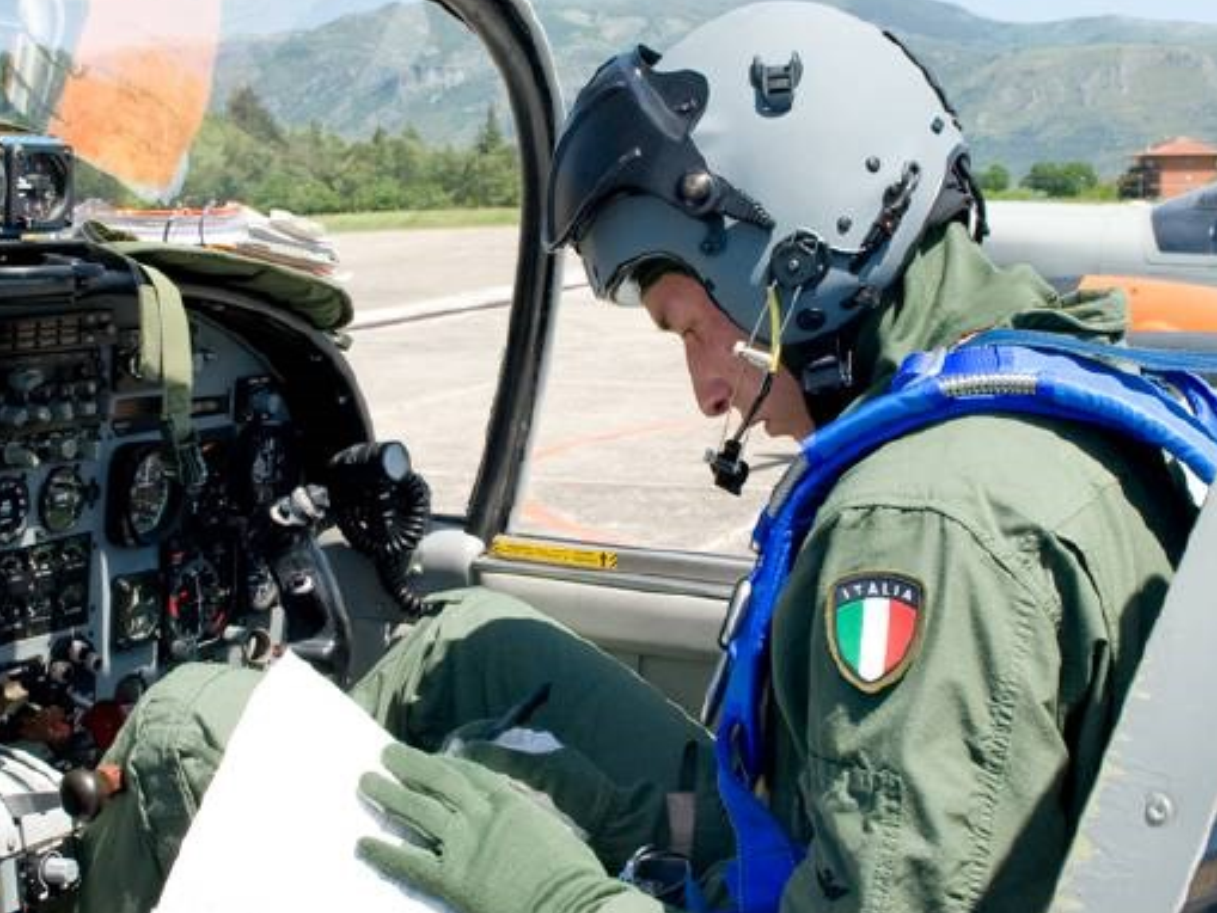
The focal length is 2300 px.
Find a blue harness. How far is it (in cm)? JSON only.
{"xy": [830, 457], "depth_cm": 142.5}
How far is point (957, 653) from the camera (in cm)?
128.1
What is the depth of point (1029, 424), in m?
1.39
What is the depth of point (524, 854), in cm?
143.5
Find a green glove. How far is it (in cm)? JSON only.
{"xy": [484, 854], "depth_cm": 143.3}
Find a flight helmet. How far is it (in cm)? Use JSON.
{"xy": [761, 173], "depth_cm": 161.0}
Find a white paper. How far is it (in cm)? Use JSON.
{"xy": [309, 868], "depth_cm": 143.1}
